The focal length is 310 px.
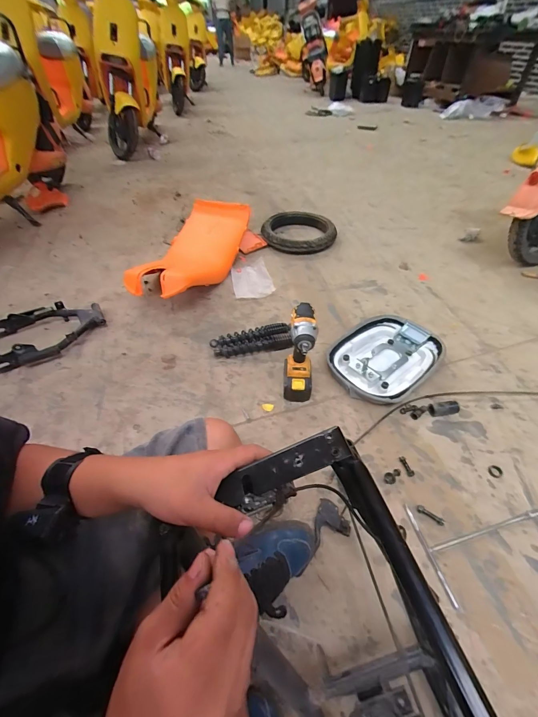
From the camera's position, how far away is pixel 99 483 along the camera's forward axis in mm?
319

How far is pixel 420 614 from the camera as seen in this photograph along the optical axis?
0.763ft

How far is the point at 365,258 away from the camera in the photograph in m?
1.461

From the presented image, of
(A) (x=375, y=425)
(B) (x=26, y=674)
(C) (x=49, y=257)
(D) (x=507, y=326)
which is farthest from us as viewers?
(C) (x=49, y=257)

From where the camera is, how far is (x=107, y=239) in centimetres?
150.1

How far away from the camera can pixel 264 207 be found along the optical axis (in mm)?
1932

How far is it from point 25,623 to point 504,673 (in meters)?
0.717

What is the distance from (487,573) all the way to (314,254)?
4.142ft

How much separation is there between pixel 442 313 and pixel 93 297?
135.5 cm

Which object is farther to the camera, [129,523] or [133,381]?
[133,381]

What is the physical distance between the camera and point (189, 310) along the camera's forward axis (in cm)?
118.9

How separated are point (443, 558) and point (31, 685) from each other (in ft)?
2.208

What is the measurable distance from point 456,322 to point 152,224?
1.518 metres

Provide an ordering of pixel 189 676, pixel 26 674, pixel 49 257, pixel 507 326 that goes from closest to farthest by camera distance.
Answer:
pixel 189 676 < pixel 26 674 < pixel 507 326 < pixel 49 257

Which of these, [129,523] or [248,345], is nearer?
[129,523]

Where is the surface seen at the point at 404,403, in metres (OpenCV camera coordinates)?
(0.386, 0.127, 0.892)

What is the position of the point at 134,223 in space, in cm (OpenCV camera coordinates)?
(-68.8, -69.0, 160.2)

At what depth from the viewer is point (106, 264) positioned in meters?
1.348

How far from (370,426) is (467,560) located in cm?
33.4

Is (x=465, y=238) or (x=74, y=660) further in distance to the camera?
(x=465, y=238)

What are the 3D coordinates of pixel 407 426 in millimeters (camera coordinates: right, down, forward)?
(374, 183, 848)

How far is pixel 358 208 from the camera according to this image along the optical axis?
6.075ft

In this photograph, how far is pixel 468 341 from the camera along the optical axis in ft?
3.561
